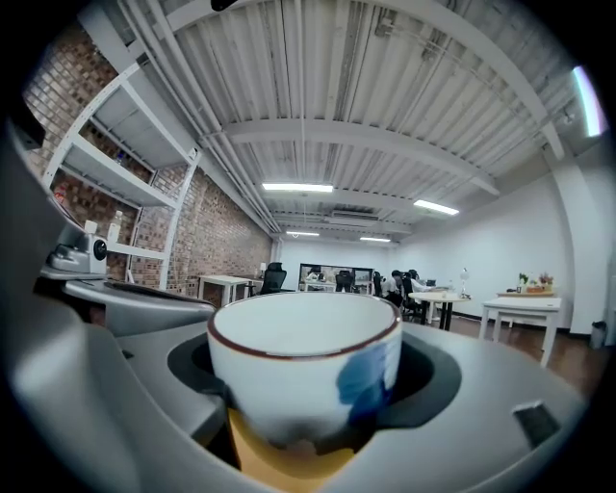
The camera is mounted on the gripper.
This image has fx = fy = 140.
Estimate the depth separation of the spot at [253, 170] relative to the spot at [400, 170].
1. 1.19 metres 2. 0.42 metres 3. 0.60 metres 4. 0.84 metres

2

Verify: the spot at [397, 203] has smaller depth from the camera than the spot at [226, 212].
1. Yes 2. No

2

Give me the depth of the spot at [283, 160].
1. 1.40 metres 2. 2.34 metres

2

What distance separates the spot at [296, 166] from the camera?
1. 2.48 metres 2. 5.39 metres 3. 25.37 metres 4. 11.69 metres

1

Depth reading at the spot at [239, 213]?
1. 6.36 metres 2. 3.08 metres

2

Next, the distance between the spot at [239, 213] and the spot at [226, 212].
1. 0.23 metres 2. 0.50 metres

2

